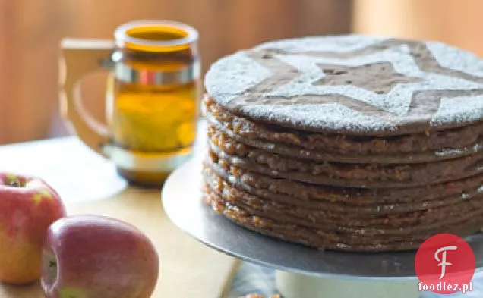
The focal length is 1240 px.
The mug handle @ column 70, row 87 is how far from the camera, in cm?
115.1 cm
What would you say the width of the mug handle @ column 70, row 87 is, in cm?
4.9 cm
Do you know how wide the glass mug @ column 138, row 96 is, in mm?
128 mm
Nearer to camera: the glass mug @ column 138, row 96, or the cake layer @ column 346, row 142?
the cake layer
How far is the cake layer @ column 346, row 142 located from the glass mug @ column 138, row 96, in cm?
28.1 cm
